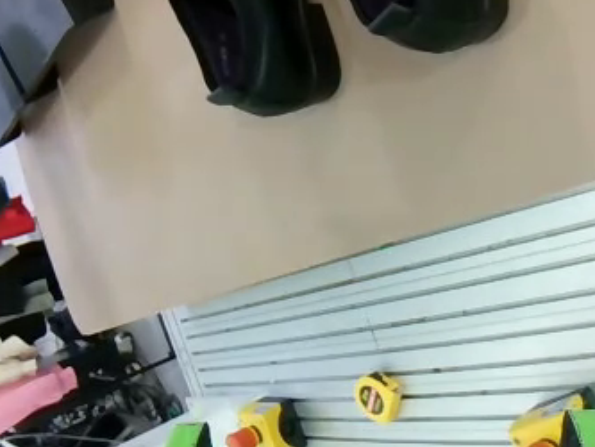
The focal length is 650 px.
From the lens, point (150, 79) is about 72.1 centimeters away.
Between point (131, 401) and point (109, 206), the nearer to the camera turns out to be point (109, 206).
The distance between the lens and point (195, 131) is 67.9 centimeters.
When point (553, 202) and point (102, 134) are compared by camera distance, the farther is point (102, 134).
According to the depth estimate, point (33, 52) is 80.2 centimeters from the camera.
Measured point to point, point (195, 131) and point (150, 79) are 10.0 centimeters apart.
